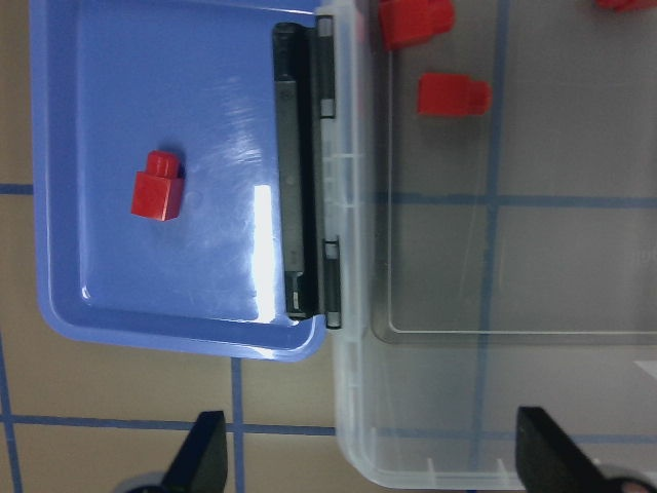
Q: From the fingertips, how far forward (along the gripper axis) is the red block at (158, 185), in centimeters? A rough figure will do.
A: 26 cm
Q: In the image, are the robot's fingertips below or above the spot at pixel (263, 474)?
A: above
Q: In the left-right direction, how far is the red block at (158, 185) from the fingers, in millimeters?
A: left: 163 mm
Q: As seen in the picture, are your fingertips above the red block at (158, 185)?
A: no
